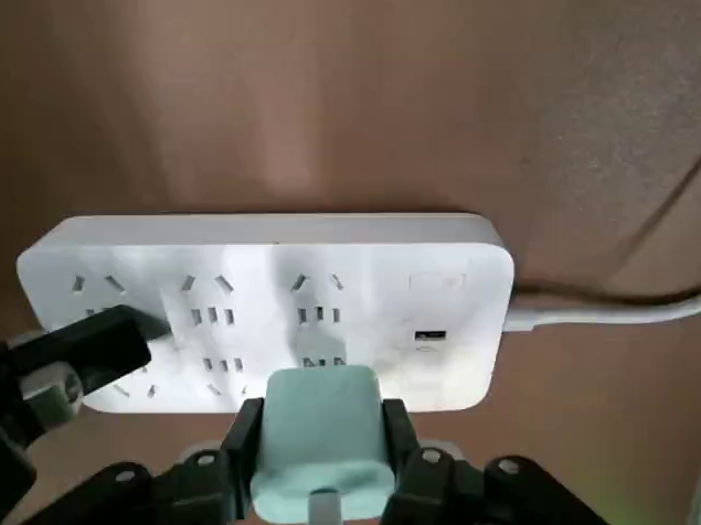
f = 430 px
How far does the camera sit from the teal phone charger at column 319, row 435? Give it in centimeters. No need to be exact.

13

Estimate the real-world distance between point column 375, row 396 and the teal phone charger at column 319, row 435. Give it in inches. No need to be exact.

1

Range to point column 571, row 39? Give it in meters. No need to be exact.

0.14

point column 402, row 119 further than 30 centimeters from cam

No.

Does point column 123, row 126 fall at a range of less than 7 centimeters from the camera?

No.

